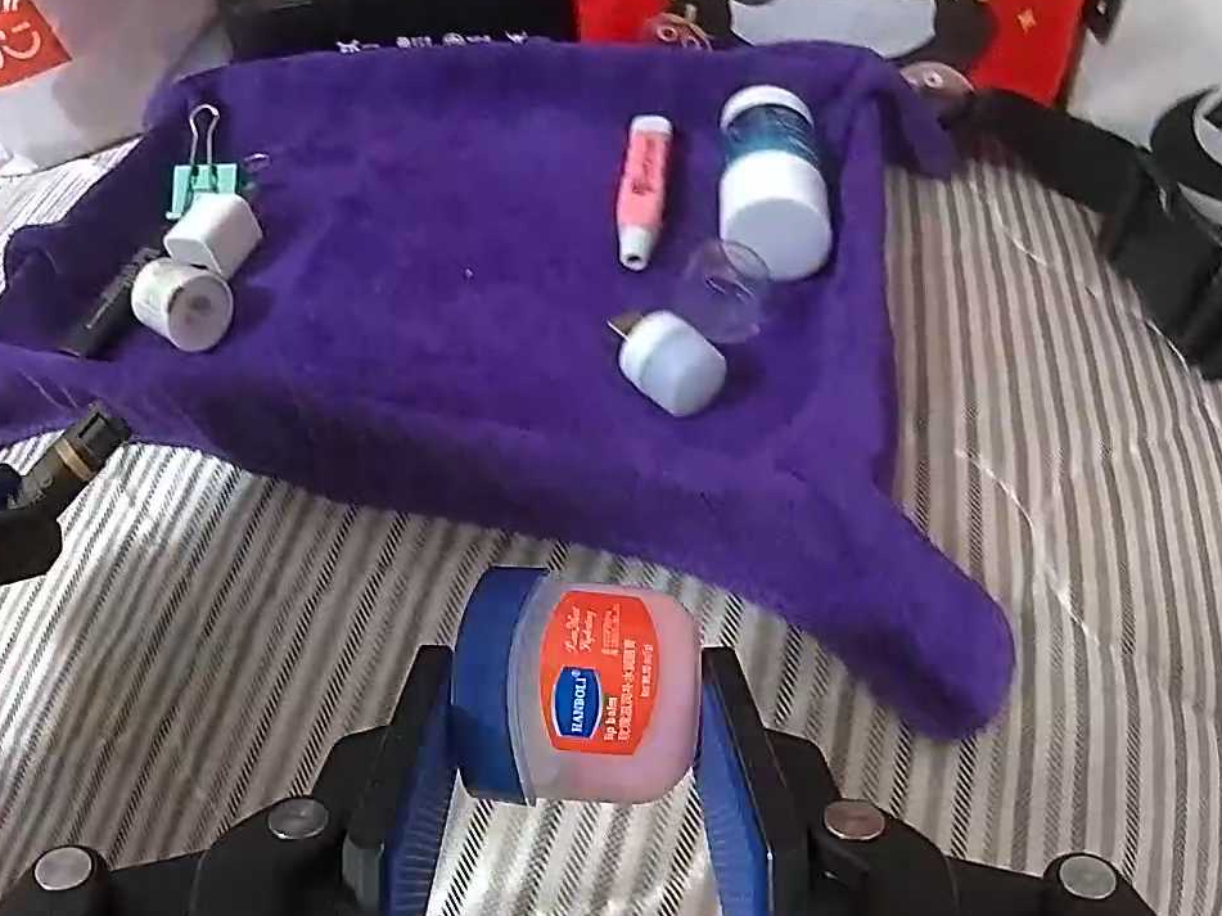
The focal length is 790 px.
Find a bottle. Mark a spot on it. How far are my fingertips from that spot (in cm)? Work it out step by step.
Where the fingertips would meet: pixel (583, 685), depth ~ 12.9 cm
Bottle: pixel (577, 682), depth ~ 10.5 cm
Forward = object depth - fingertip depth = 10.5 - 12.9 = -2.4 cm
Right of the fingertips ~ -0.1 cm
Down from the fingertips ~ -0.7 cm
Straight-line distance = sqrt(forward**2 + right**2 + down**2) = sqrt((-2.4)**2 + (-0.1)**2 + (-0.7)**2) = 2.5 cm
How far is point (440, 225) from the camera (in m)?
0.29
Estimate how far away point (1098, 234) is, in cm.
26.3
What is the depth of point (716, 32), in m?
0.30
